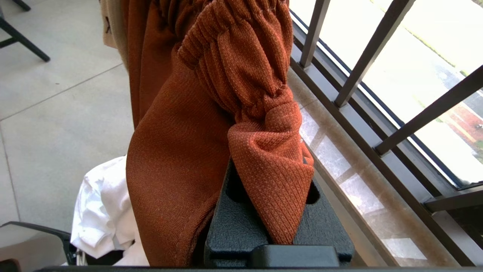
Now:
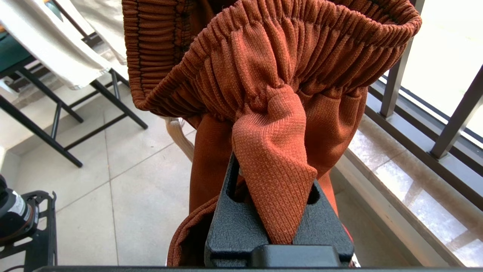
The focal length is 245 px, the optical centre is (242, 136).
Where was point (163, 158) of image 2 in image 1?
[72, 97]
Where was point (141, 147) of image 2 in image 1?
[42, 84]
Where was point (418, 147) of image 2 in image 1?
[326, 97]
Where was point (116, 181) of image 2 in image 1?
[8, 123]
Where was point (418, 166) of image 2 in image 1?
[324, 114]
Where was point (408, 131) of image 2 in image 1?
[320, 82]
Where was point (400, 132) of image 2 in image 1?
[313, 83]
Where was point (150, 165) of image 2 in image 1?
[55, 105]
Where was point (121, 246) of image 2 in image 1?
[21, 195]
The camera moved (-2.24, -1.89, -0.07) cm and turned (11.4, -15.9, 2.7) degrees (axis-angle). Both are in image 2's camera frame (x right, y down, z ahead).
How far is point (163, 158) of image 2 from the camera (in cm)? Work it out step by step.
Match in image 1: (72, 97)
Lens distortion: small
With the camera's turn undone = (72, 97) rotated by (-11.4, 15.9, -2.7) degrees = (159, 154)
Parallax in x = 159 - 163 = -4 px, too small to triangulate
Depth by eye ≈ 117.8 cm
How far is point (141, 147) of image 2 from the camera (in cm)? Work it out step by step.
Match in image 1: (42, 84)
Lens distortion: small
With the camera's turn undone = (42, 84) rotated by (-11.4, 15.9, -2.7) degrees = (138, 144)
Parallax in x = 138 - 141 = -3 px, too small to triangulate
Depth by eye ≈ 126.6 cm
